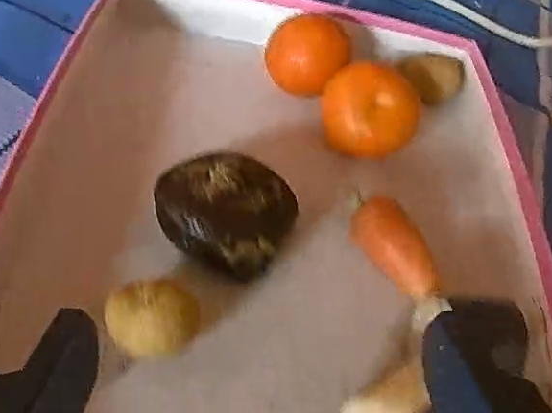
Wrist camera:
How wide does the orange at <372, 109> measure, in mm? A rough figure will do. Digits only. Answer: 42
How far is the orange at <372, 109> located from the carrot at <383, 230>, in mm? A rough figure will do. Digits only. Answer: 53
